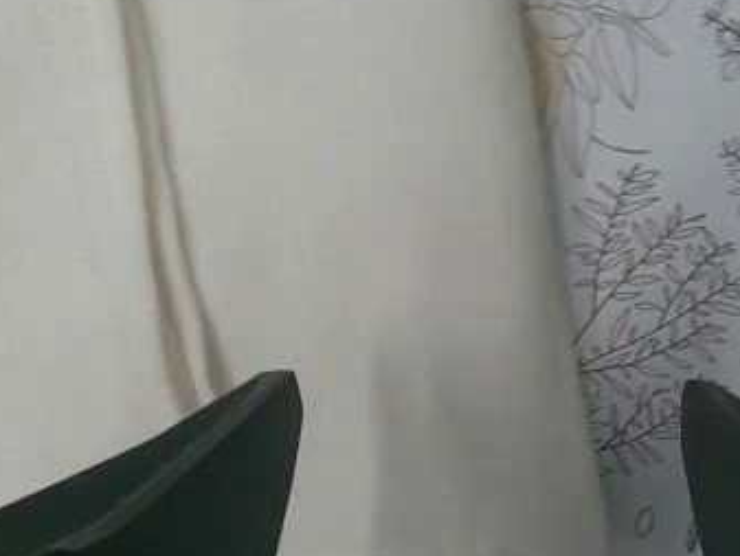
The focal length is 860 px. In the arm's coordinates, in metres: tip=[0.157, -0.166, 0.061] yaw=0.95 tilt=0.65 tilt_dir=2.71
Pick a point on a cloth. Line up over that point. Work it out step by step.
Cloth: pixel (172, 84)
Where the gripper would land: (518, 325)
Gap right in the picture ≈ -0.077 m
Gap up in the picture ≈ 0.053 m
Picture right, in the arm's axes = (cos(yaw), sin(yaw)) = (cos(0.95), sin(0.95)) = (0.582, 0.813)
Picture up, in the arm's axes = (-sin(yaw), cos(yaw)) = (-0.813, 0.582)
Move = gap right × picture right + gap up × picture up = -0.077 × (0.582, 0.813) + 0.053 × (-0.813, 0.582) = (-0.088, -0.032) m
New position = tip + move = (0.157, -0.166) + (-0.088, -0.032) = (0.069, -0.198) m
Length of the move = √((-0.088)² + (-0.032)²) = 0.094 m
Lined up already (within 0.02 m)? 0.094 ≥ 0.02, so no
